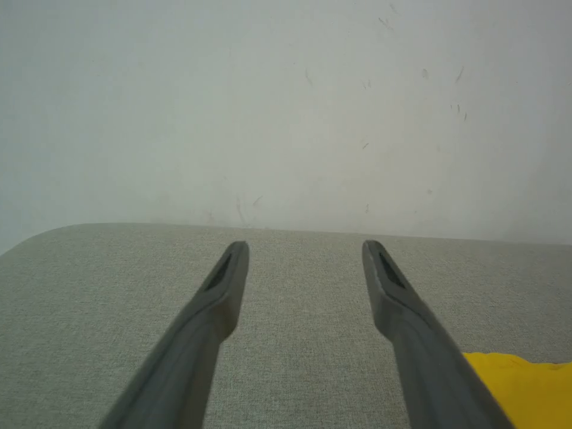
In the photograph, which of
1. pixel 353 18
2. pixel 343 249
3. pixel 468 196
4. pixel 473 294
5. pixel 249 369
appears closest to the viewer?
pixel 249 369

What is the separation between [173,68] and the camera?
0.498 metres

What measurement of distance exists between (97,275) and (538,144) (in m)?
0.724

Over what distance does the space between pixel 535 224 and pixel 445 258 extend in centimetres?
41.3

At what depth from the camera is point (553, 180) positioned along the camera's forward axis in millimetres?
527

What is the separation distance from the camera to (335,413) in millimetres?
194

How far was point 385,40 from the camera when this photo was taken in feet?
1.493

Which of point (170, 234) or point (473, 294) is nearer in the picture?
point (473, 294)

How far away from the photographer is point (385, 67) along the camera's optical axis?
470 mm

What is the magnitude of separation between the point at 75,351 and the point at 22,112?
0.522 meters

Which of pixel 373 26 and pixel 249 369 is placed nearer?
pixel 249 369

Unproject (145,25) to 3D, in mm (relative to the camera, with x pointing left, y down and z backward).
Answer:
(225, -302, -474)

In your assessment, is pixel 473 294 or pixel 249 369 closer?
pixel 249 369

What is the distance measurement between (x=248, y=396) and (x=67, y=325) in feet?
0.558

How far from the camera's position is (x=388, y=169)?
54.4cm

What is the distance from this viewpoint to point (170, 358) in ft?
0.212

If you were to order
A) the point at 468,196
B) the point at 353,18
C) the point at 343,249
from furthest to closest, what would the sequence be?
the point at 468,196 > the point at 353,18 > the point at 343,249

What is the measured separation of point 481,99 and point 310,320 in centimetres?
49.1

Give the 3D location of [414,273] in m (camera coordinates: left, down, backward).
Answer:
(-0.145, 0.067, -0.320)

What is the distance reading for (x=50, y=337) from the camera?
0.249m

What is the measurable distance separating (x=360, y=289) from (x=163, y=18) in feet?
1.651

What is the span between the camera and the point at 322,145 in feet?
1.752

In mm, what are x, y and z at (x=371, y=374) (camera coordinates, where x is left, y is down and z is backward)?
(-64, 120, -215)
